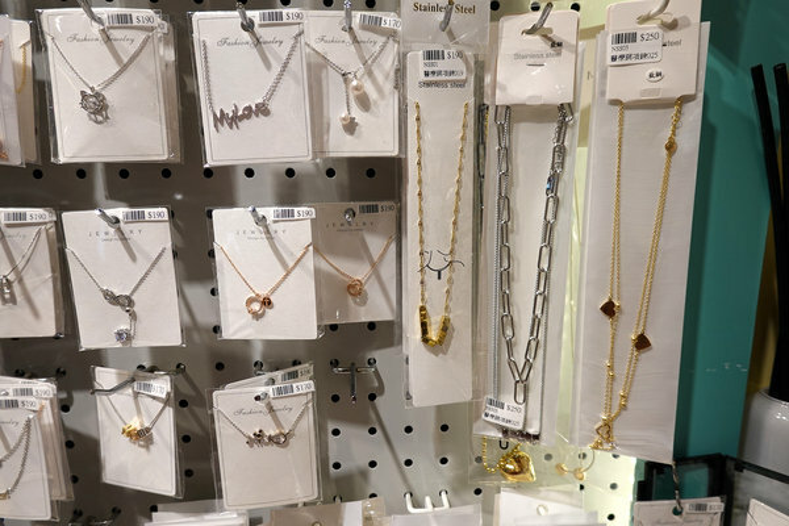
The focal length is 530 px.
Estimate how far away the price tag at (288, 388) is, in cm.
29.8
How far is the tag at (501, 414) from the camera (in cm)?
34.0
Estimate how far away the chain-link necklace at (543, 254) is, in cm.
32.1
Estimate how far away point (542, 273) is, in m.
0.316
